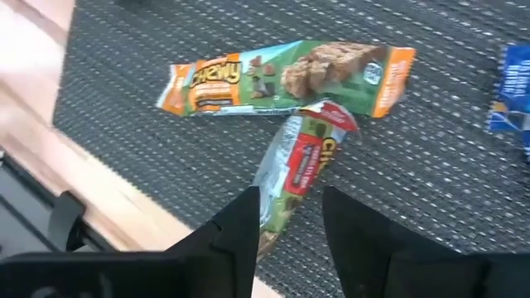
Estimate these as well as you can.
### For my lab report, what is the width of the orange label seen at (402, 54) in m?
About 0.010 m

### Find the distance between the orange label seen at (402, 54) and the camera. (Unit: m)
About 0.128 m

